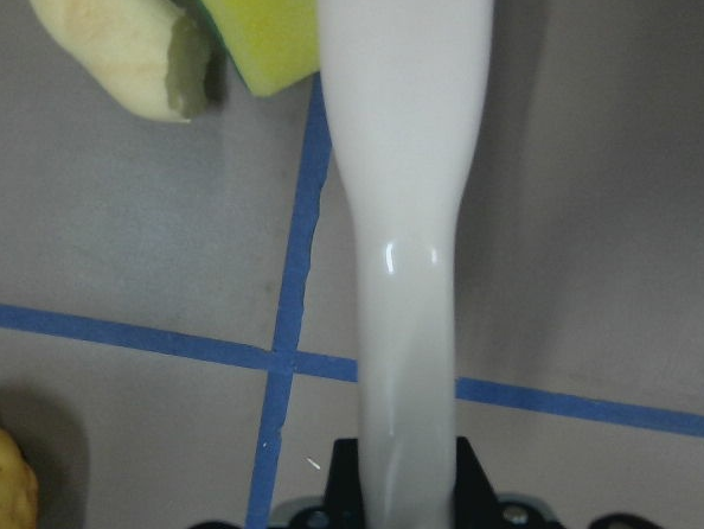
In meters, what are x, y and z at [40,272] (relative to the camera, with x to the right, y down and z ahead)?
(-0.116, 0.003, 0.207)

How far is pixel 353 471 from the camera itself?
0.138 m

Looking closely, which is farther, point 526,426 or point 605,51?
point 526,426

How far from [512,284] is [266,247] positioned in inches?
3.68

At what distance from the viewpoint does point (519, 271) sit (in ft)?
0.670

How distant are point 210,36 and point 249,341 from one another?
11.0cm

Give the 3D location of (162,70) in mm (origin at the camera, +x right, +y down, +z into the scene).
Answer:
(-55, -57, 162)

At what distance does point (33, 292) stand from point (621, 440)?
0.242 meters

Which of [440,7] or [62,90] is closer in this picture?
[440,7]

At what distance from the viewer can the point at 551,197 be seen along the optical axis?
0.196m

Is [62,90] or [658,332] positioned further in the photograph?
[658,332]

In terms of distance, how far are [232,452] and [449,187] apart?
156 millimetres

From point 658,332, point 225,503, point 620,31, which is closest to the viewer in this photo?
point 620,31

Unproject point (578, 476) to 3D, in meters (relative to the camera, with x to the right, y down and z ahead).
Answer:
(0.097, 0.090, 0.231)

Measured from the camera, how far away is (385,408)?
0.422 feet

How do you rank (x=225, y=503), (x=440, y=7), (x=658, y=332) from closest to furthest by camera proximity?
(x=440, y=7), (x=658, y=332), (x=225, y=503)

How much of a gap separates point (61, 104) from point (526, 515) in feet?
0.620

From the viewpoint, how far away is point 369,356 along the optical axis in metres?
0.131

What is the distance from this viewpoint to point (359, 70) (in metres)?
0.124

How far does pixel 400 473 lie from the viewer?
128mm

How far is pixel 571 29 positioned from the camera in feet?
0.589

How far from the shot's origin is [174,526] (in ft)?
0.789

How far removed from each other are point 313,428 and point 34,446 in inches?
4.59
